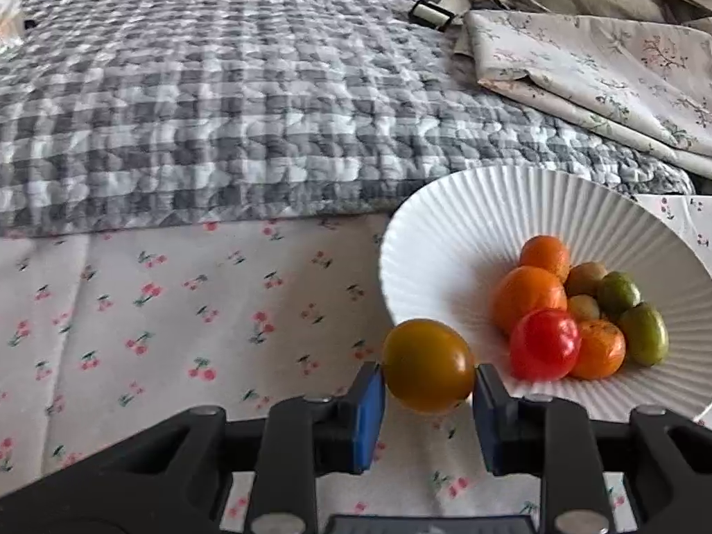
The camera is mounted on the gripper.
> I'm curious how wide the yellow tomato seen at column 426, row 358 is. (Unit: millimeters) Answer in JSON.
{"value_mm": 27}
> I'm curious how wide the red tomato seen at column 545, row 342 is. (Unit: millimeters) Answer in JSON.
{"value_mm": 35}
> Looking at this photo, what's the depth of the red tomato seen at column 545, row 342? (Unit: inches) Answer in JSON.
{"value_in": 9.5}
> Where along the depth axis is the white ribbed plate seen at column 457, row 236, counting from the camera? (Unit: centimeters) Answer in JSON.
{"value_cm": 32.3}
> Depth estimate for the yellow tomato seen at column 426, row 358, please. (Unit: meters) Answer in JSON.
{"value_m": 0.142}
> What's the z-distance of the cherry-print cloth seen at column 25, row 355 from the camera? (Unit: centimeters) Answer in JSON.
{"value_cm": 22.3}
